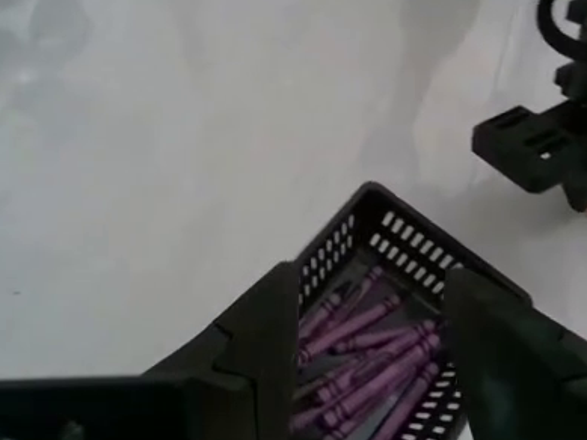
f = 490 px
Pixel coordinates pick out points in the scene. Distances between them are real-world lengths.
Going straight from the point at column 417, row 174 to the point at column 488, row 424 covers 28.8 centimeters.
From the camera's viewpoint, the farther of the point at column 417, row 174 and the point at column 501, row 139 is the point at column 417, row 174.
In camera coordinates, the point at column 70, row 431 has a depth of 3.9 centimeters.
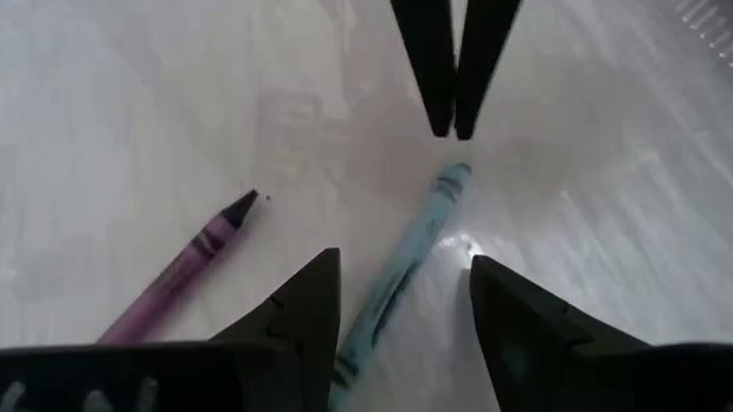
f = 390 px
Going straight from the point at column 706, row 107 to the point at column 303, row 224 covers 15.0 centimeters.
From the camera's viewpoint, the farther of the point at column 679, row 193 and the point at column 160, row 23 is the point at column 160, row 23.
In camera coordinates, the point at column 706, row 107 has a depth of 13.7 centimeters.
